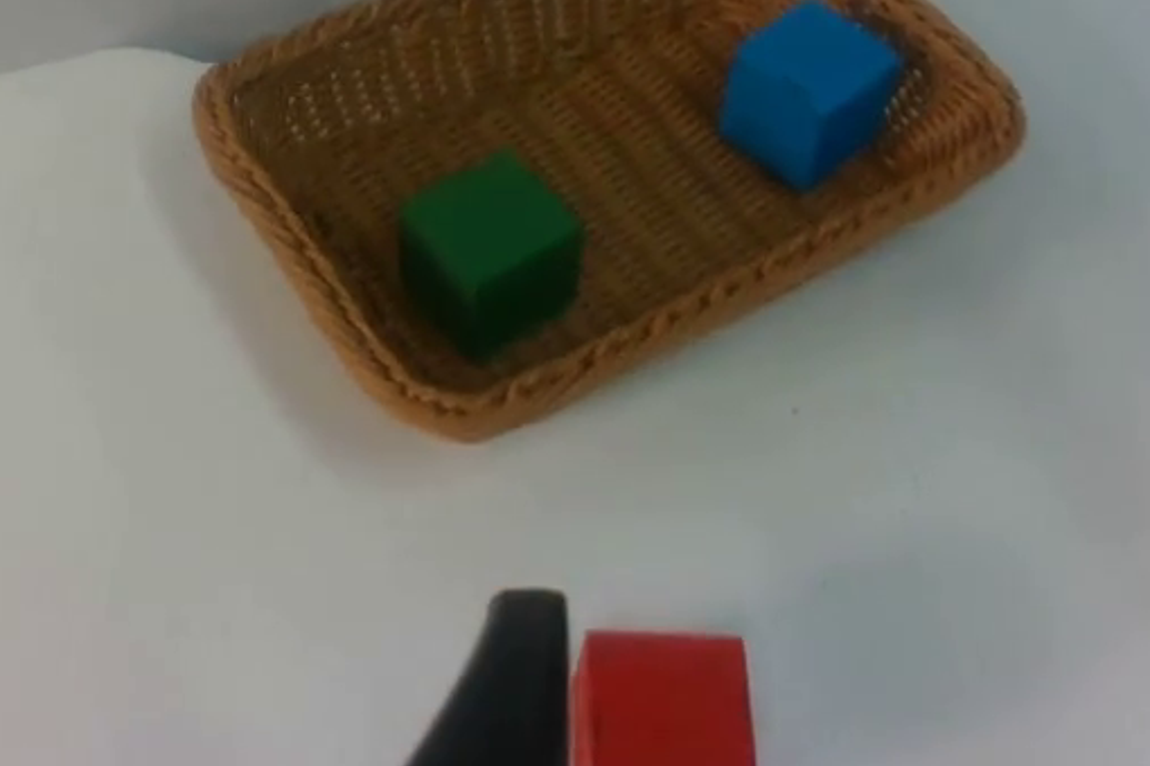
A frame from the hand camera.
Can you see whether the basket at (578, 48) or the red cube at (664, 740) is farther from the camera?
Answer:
the basket
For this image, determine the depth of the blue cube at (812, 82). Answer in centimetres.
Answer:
around 55.2 centimetres
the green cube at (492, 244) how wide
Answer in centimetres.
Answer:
around 6.8 centimetres
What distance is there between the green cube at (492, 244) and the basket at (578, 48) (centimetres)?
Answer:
around 15.9 centimetres
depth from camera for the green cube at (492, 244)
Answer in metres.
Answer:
around 0.492 metres
